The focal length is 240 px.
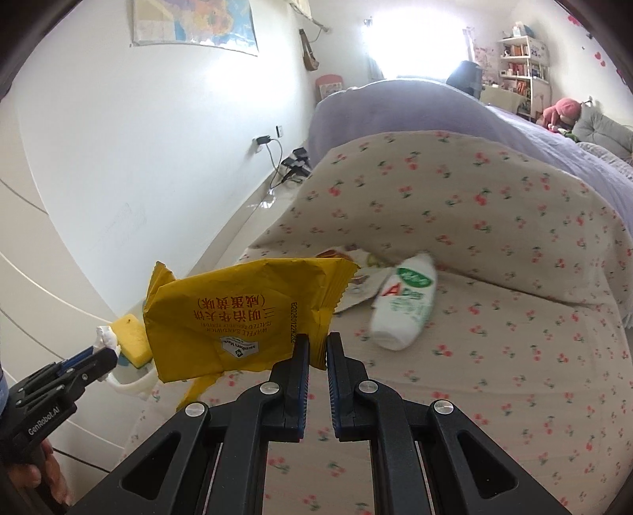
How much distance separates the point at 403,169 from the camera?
8.38 inches

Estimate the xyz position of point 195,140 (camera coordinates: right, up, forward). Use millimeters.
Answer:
(-466, 525, 731)

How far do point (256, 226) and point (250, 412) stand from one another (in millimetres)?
1096

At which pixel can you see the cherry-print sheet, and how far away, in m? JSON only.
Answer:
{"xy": [475, 357], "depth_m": 0.185}

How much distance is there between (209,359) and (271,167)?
149.2 cm

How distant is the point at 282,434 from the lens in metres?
0.064

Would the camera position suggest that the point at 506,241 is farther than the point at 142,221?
No

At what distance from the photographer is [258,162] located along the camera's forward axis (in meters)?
1.226

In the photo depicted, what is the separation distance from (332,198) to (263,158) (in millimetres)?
1235

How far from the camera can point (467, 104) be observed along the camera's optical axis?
18.1 centimetres

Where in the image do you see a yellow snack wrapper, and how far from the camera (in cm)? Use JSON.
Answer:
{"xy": [237, 313], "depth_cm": 11.4}

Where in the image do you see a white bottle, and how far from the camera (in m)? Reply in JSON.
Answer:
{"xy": [406, 303], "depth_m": 0.213}

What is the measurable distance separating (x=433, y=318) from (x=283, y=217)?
0.212m

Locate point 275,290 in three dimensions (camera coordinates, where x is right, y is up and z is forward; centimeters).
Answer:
(-2.0, -0.5, 11.2)

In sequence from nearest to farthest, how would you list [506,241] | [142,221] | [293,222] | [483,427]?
[483,427]
[506,241]
[293,222]
[142,221]

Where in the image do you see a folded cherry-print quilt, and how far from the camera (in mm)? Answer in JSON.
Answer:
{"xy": [455, 190], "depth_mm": 195}

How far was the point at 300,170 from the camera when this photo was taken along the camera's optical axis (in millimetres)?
1380

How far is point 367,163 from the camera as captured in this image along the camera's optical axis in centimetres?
22.9

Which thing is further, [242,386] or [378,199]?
[378,199]

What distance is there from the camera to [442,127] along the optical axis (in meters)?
0.186

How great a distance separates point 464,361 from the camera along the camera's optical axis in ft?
0.607
